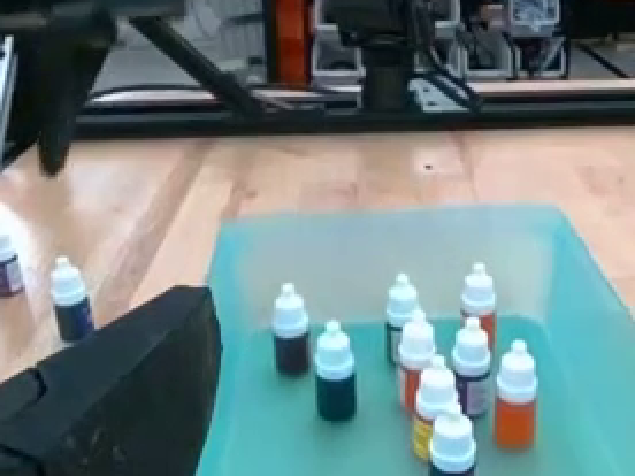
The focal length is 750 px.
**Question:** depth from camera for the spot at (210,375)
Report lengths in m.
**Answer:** Depth: 0.101 metres.

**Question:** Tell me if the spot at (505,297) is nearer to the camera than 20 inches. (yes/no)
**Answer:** yes

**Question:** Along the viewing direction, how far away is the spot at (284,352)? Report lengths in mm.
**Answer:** 387 millimetres or so.

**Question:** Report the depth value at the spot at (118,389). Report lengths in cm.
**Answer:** It's 7.4 centimetres away.

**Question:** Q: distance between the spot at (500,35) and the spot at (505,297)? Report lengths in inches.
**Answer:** 76.2 inches

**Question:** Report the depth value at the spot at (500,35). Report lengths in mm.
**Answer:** 2188 millimetres, roughly.

